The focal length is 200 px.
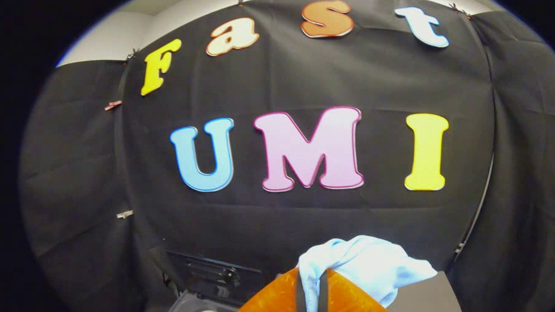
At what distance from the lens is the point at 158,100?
32.91 inches

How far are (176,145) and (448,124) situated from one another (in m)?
1.069

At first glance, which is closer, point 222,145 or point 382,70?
point 382,70

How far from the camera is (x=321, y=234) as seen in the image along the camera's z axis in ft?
2.231

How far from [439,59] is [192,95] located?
97.0cm

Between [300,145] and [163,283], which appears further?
[163,283]

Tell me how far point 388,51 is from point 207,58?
2.278 feet

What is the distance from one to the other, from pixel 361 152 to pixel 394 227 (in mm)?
346

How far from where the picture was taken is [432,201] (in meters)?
0.545

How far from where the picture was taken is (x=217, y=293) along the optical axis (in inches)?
18.25

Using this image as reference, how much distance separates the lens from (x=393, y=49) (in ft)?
1.720

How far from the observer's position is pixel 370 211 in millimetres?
618

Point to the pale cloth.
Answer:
[371, 264]

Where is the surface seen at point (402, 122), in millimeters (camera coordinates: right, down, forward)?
(393, -141, 556)

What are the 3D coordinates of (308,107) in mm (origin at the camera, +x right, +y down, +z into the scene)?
(94, -185, 646)

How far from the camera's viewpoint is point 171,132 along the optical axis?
0.827m

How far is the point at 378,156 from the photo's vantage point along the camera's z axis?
594mm
